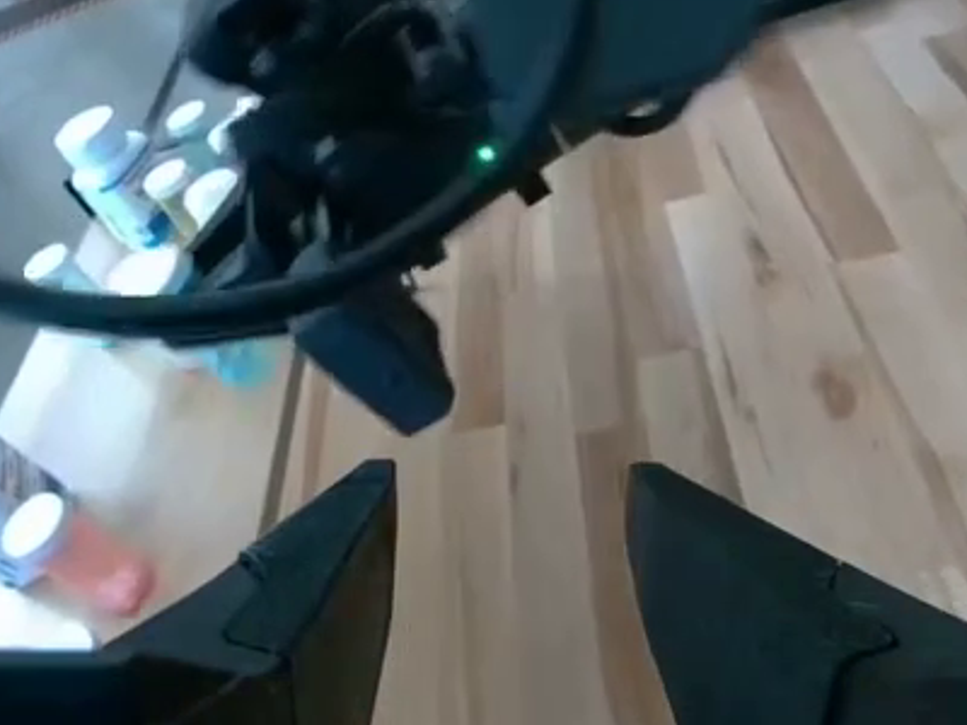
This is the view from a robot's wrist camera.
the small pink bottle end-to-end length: 0.064 m.
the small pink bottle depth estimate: 0.292 m.
